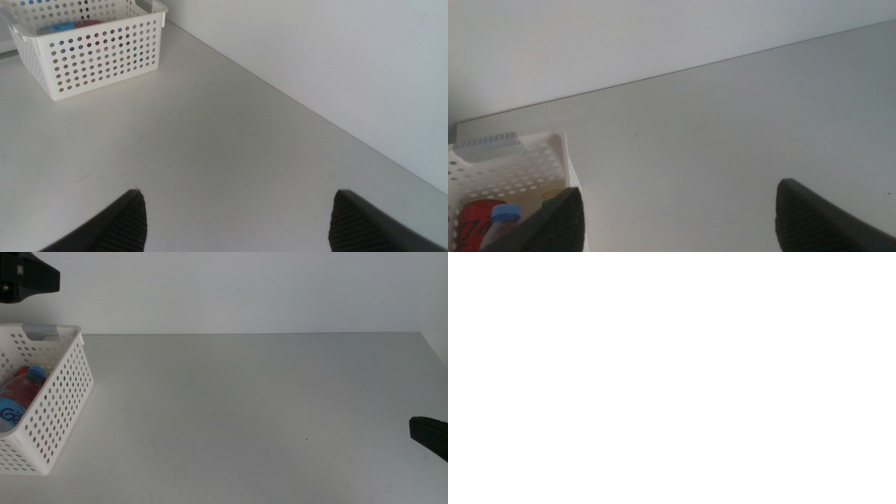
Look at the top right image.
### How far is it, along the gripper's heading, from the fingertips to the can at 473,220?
about 24.2 centimetres

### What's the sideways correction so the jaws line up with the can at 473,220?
26.1 centimetres to the left

